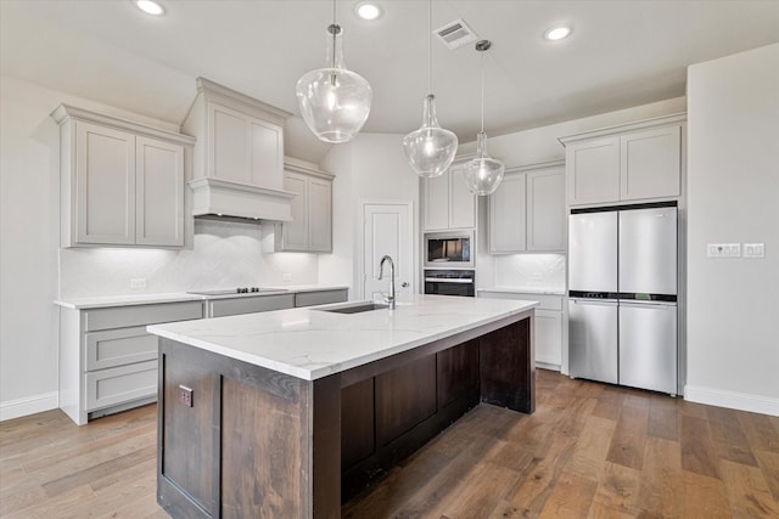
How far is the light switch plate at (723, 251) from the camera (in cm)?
316.2
